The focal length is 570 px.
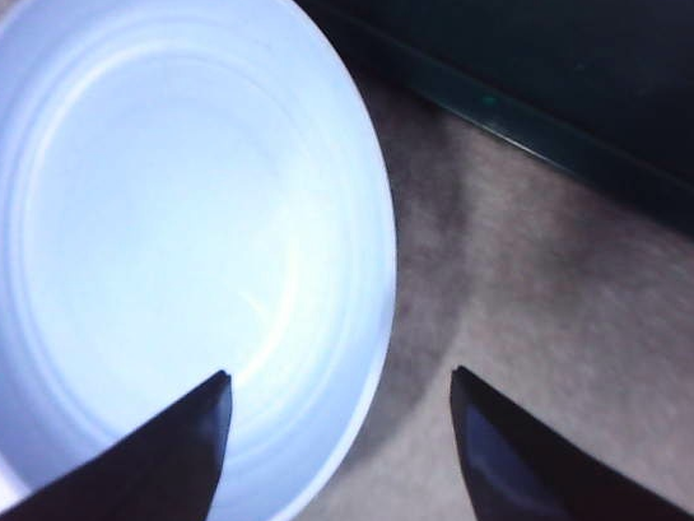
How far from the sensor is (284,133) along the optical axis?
18.4 cm

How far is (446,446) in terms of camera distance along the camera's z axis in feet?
0.57

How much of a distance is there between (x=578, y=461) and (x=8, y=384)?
0.21 meters

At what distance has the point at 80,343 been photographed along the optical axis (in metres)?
0.23

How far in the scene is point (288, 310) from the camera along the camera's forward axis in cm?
18.9

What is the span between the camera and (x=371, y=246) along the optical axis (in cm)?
16.8

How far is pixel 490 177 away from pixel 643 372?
6.6cm

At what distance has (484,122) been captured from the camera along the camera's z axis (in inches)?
6.53

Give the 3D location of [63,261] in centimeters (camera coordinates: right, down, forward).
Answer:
(-11.3, 0.0, 22.9)

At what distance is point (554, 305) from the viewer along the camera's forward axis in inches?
6.39

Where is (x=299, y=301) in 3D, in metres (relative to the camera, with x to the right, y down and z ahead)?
(-0.015, 0.013, 0.187)

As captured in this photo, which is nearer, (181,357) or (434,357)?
(434,357)

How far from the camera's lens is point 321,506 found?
0.19 m

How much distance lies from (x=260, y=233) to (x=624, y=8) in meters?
0.12

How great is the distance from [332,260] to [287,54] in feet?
0.21

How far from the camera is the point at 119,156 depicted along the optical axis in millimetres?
217

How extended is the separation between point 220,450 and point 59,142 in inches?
6.34

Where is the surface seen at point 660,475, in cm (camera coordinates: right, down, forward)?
(8.1, 5.6, 15.2)

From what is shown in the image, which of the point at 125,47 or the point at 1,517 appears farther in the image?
the point at 125,47

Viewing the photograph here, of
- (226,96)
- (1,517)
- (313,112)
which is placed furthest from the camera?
(226,96)

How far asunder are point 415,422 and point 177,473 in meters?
0.10

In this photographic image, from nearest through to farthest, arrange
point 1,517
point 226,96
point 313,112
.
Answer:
point 1,517, point 313,112, point 226,96
